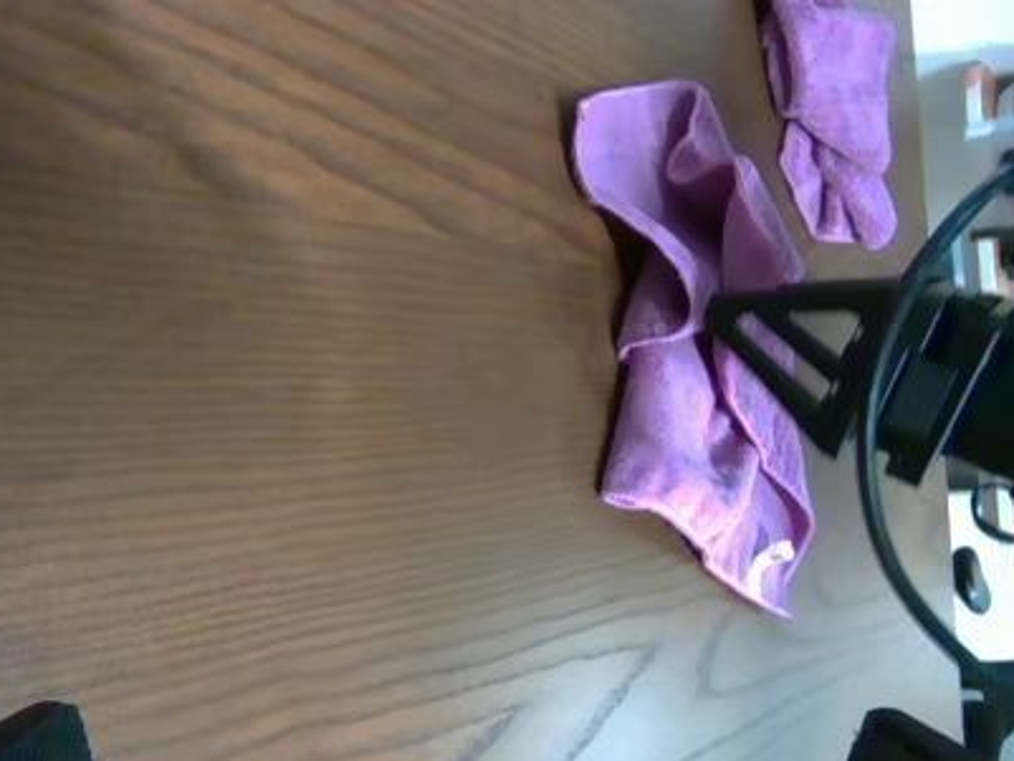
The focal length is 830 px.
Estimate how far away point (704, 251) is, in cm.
40.3
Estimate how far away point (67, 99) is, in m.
0.20
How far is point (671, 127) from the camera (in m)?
0.40
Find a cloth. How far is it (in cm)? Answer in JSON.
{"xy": [701, 466], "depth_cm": 39.1}
